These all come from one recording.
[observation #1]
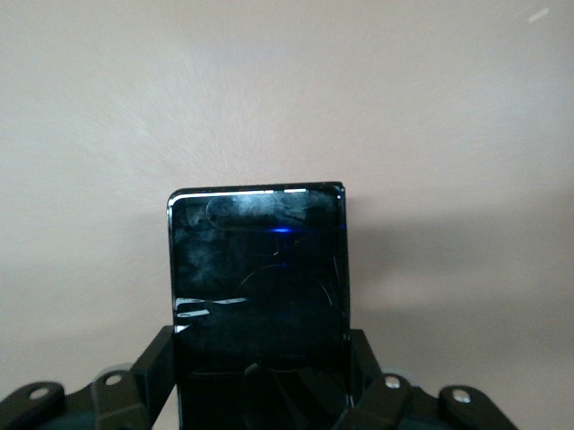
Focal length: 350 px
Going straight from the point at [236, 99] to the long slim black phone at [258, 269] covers 9.7 cm.
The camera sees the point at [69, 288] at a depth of 19.6 cm.
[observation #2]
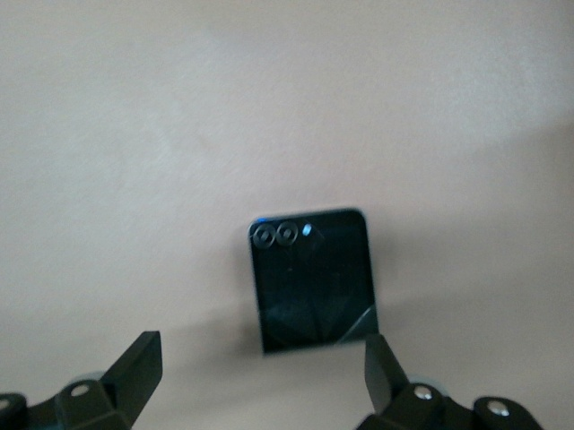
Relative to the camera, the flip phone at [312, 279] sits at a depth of 21.9 cm.
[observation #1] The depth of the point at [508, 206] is 19.7 cm.
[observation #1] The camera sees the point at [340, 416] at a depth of 15.4 cm.
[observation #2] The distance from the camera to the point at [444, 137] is 22.5 cm.
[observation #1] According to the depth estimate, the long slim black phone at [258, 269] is 15.2 cm from the camera.
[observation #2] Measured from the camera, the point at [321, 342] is 22.3 cm away.
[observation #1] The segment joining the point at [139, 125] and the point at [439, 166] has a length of 16.9 cm.
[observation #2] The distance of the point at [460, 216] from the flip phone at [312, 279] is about 10.6 cm.
